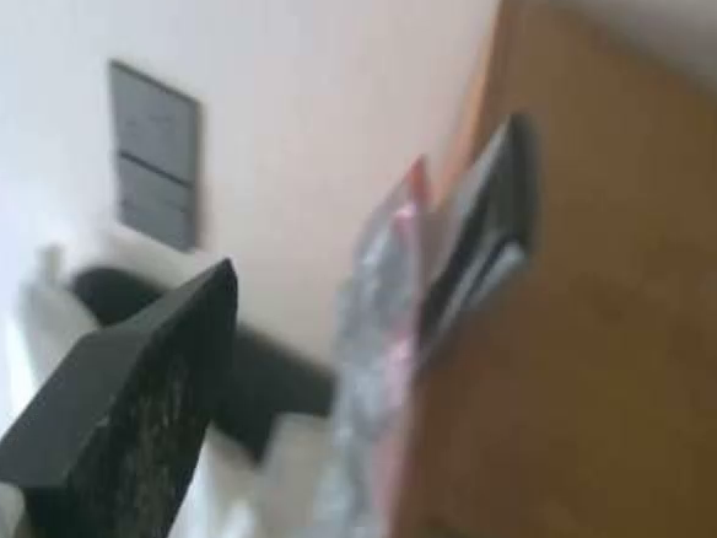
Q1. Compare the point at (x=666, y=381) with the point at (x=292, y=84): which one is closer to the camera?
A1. The point at (x=666, y=381)

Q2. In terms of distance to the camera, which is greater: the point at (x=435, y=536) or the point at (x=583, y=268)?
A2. The point at (x=583, y=268)

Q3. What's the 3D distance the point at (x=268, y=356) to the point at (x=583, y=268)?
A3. Around 546 millimeters

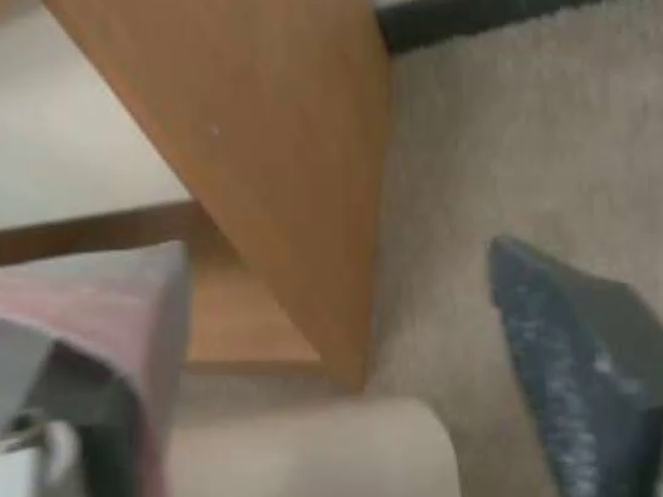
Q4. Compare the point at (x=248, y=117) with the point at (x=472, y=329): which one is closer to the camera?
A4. The point at (x=248, y=117)

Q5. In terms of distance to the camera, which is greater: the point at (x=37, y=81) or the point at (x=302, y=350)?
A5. The point at (x=302, y=350)

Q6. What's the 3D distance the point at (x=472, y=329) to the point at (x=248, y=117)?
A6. Around 275 millimeters

